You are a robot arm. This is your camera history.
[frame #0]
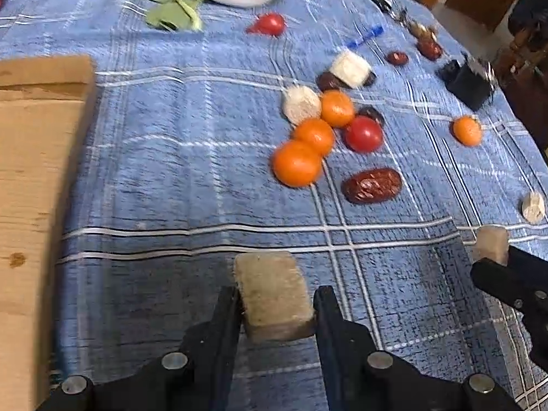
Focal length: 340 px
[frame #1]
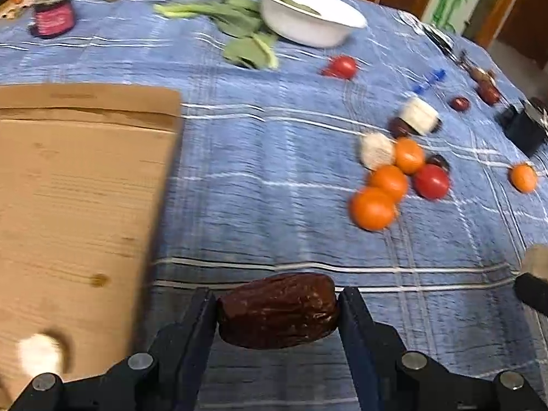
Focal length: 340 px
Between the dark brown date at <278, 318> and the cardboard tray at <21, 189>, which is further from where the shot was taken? cardboard tray
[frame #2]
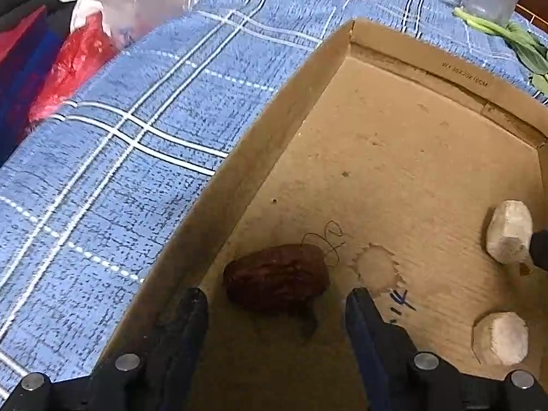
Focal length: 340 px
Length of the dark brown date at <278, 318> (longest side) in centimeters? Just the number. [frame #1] 4.0
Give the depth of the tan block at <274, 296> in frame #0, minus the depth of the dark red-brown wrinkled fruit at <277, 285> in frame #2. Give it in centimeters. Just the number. -3.1
